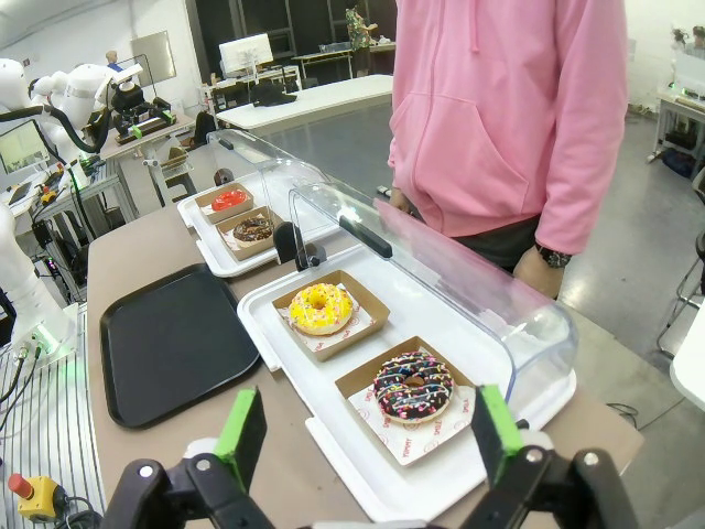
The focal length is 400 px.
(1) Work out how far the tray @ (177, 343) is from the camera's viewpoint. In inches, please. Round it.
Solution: roughly 26 in
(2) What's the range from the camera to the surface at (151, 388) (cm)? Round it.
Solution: roughly 57 cm
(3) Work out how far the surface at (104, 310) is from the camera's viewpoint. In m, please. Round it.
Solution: roughly 0.77 m
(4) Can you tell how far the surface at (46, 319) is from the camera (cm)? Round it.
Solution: roughly 73 cm
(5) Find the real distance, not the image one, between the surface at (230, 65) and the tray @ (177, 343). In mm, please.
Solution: roughly 4048 mm
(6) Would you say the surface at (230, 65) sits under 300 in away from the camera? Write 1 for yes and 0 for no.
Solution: 1
